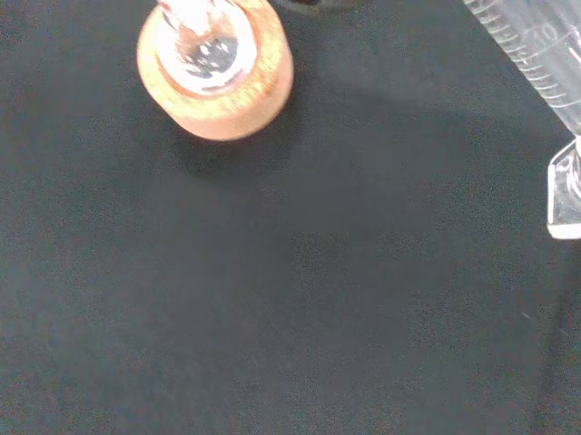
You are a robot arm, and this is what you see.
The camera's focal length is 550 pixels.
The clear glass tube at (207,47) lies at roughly 0.285 metres from the camera.
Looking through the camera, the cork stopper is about 0.290 metres away.
